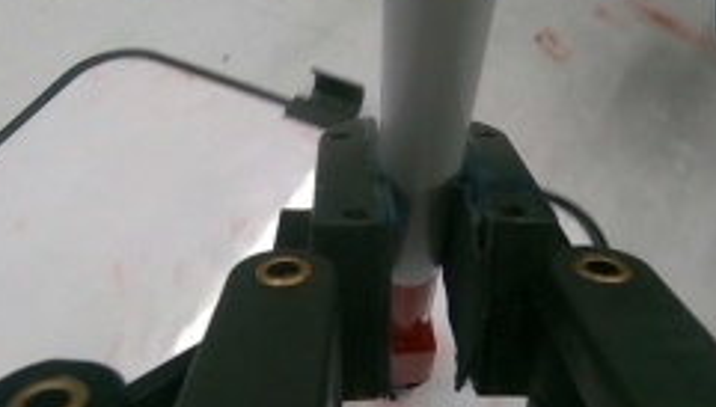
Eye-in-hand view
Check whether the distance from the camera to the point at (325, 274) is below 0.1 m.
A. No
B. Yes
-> B. Yes
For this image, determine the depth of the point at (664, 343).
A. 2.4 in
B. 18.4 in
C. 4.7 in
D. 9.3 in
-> A. 2.4 in
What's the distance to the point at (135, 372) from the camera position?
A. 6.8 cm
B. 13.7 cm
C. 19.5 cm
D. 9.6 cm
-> B. 13.7 cm
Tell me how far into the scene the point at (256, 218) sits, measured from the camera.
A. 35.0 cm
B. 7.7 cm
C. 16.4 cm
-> C. 16.4 cm
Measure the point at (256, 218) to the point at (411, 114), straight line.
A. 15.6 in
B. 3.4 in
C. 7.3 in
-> B. 3.4 in
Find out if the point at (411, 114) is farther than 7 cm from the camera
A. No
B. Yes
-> B. Yes
